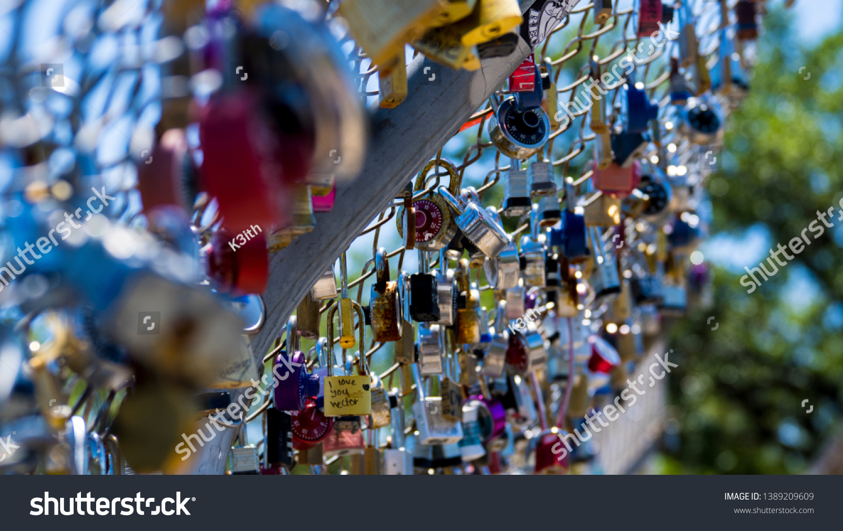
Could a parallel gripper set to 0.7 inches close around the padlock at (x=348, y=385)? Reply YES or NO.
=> NO.
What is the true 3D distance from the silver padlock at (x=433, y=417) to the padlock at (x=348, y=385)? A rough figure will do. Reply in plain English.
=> Roughly 5 inches in a straight line.
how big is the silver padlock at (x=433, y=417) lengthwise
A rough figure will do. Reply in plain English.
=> I'd guess 3 inches.
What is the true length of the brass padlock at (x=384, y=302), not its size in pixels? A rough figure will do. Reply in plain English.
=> Best guess, 3 inches.
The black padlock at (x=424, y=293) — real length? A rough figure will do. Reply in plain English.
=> It's about 2 inches long.
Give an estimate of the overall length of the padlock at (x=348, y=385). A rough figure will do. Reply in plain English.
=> Best guess, 3 inches.
